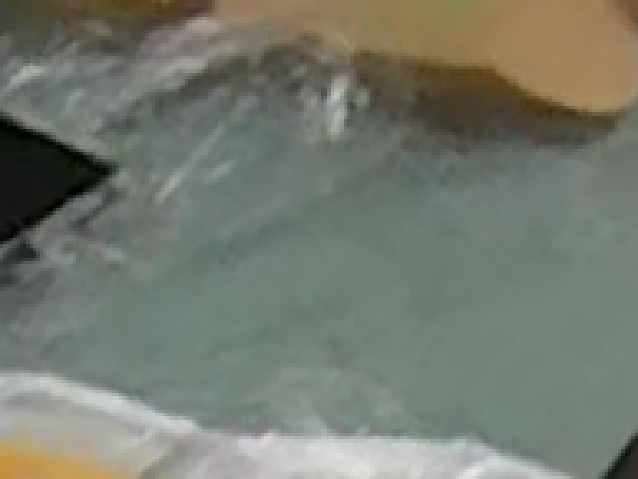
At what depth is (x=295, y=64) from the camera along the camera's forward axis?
824mm

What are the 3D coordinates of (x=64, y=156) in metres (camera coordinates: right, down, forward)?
(-0.096, -0.031, 0.806)

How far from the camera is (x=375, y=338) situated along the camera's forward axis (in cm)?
73.8

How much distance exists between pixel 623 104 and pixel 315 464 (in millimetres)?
277

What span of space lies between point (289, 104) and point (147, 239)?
0.080 meters

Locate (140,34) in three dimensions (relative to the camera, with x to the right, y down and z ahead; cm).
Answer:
(-7.1, -8.2, 84.5)

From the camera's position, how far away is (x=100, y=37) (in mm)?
857

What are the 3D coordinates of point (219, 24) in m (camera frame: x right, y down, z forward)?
(-0.039, -0.086, 0.843)

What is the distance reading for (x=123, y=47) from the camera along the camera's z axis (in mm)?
844

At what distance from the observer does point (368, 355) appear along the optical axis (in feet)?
2.397

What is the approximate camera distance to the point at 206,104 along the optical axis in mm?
818

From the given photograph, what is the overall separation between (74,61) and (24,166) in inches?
2.49

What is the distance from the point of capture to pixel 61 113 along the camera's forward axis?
820mm

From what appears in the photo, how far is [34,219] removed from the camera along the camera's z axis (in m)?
0.785

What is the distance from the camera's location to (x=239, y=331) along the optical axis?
739mm
